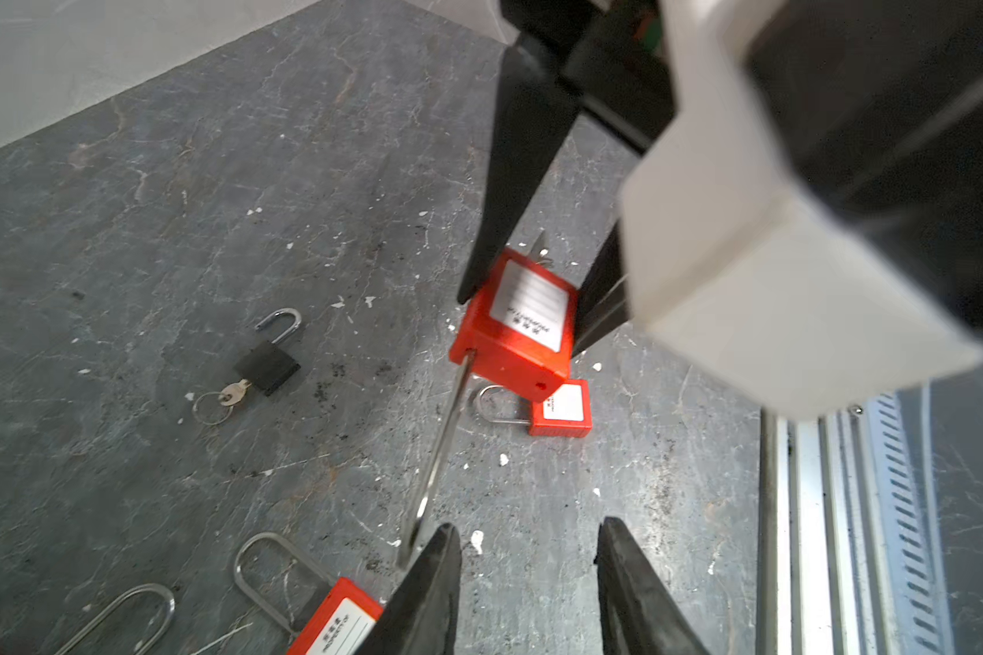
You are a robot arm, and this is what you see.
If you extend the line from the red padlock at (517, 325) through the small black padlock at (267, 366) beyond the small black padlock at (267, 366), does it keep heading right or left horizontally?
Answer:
left
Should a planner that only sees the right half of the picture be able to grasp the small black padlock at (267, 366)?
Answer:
no
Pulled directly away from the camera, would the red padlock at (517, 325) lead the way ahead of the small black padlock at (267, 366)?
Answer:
no
